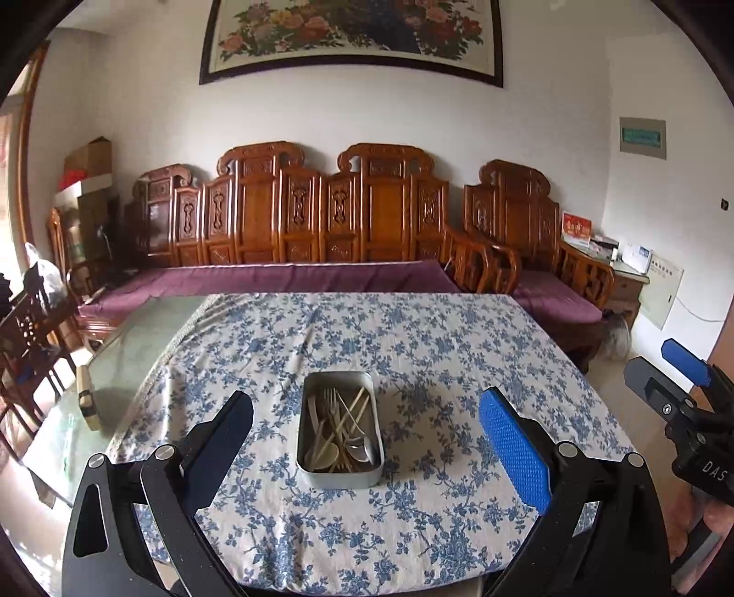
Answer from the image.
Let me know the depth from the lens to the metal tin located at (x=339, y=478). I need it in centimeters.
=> It's 33.1 centimeters away.
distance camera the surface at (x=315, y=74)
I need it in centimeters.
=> Roughly 112.7 centimeters.
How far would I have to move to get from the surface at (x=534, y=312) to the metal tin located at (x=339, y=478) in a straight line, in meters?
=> About 1.055 meters.
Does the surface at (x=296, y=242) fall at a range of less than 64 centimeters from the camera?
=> No
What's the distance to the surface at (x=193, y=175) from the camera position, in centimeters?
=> Approximately 132.9 centimeters.
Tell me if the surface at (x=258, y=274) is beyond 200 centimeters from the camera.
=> No
